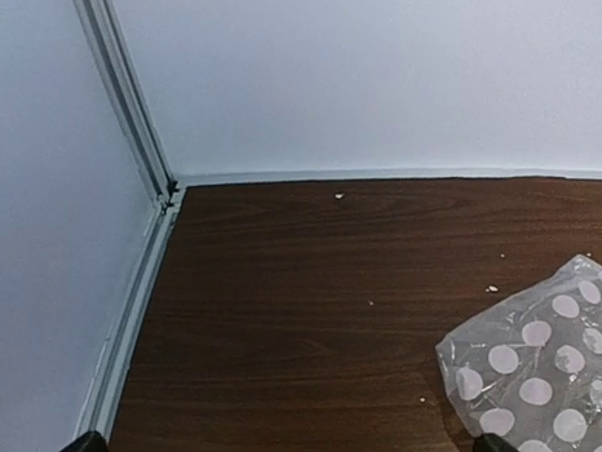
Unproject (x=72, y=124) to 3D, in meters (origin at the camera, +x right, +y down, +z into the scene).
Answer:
(-0.238, -0.108, 0.405)

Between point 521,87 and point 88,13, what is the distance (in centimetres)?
51.5

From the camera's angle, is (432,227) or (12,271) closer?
(12,271)

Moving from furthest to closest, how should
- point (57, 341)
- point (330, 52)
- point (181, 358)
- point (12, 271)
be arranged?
point (330, 52), point (181, 358), point (57, 341), point (12, 271)

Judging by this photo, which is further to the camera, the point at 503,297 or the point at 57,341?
the point at 503,297

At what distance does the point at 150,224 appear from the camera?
21.20 inches

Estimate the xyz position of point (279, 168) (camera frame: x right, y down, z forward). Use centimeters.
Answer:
(-2.9, -7.8, 58.6)

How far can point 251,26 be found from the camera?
17.74 inches

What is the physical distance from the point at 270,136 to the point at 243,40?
0.134 meters

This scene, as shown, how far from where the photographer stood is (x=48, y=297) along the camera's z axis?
343 millimetres

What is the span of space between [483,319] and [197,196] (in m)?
0.379

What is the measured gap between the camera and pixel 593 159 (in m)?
0.524

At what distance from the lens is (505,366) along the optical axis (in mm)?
307

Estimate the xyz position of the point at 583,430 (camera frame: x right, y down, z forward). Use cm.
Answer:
(20.2, 14.3, 24.0)

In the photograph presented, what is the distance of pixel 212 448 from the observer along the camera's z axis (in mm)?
325

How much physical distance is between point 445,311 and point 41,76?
0.451 metres

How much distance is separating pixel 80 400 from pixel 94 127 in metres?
0.295

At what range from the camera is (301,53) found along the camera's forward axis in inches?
18.51

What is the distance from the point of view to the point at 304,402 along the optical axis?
0.349 metres

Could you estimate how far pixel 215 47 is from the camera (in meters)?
0.469

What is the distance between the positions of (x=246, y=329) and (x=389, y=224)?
0.658ft

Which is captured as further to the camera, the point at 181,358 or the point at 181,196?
the point at 181,196

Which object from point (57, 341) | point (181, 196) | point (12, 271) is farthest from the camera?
point (181, 196)
